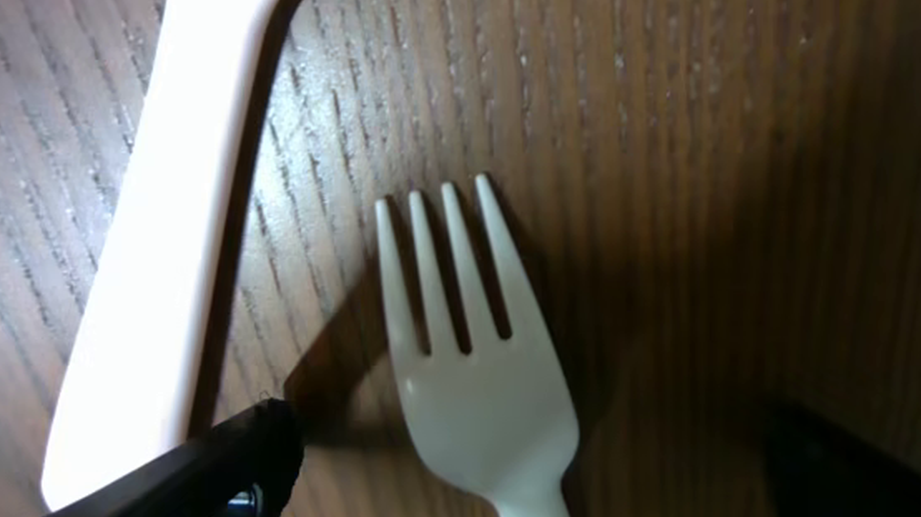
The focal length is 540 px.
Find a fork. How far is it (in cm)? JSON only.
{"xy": [489, 411], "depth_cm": 8.9}
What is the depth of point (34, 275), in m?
0.091
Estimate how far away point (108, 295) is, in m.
0.089
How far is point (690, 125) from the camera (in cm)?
7.9
